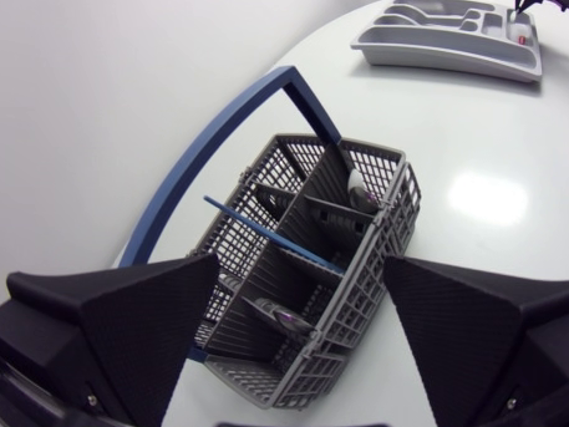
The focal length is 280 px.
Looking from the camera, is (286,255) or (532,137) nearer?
(286,255)

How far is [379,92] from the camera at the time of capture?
0.435 metres

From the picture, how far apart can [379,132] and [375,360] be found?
1.012 ft

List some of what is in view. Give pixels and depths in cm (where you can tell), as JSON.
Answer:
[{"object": "basket", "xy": [344, 257]}, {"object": "thin blue stick", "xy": [269, 233], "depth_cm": 21.7}]

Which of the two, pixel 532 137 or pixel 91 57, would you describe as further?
pixel 91 57

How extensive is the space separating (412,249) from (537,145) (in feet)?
0.744

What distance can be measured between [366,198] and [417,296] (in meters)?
0.134

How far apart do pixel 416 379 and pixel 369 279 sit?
0.397ft

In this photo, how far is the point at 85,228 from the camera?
0.502m

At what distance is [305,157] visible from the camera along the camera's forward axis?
30.3cm

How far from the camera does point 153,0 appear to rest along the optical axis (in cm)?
42.2

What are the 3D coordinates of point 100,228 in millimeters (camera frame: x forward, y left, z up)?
(528, 407, -41)

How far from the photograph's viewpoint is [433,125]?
0.347 metres

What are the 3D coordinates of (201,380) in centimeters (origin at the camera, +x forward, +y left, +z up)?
(31.3, 11.1, -22.0)

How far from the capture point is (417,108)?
0.376 m

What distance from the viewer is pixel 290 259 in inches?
9.26

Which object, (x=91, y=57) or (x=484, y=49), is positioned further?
(x=91, y=57)

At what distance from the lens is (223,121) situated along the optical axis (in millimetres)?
159
